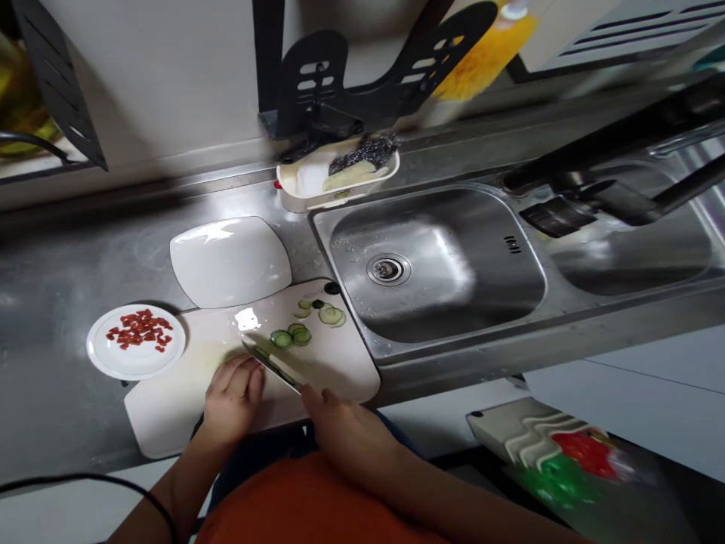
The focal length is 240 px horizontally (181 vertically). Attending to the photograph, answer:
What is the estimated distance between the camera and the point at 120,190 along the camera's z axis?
0.836 ft

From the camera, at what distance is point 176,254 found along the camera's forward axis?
30.8cm

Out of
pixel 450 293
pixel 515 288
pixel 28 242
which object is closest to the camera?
pixel 28 242

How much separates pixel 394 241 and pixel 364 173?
0.330 m

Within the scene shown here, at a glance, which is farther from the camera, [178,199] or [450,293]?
[450,293]

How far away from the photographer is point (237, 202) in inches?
14.68

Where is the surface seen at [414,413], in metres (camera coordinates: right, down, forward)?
(0.229, 0.946, 1.417)

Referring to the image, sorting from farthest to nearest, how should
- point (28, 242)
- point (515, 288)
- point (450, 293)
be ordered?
point (450, 293), point (515, 288), point (28, 242)

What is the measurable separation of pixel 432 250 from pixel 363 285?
0.206m

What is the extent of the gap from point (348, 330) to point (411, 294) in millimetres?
315

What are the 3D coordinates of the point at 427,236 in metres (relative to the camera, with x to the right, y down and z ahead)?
(0.149, -0.121, 0.703)

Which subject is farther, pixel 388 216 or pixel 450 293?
pixel 450 293

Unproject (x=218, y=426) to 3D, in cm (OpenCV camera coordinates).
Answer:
(-16.5, 24.6, 25.1)

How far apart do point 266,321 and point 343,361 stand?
0.148 metres

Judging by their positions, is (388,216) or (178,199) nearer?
(178,199)

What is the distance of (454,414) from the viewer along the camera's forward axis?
1.520m

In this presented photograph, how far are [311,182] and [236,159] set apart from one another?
0.122 metres

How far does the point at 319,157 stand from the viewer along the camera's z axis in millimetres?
349

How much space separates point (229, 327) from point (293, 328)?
10.5 centimetres

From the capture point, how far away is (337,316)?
1.321 ft

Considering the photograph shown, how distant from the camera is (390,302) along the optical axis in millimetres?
663

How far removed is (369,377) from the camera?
16.27 inches

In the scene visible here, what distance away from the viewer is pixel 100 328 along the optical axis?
0.836 feet
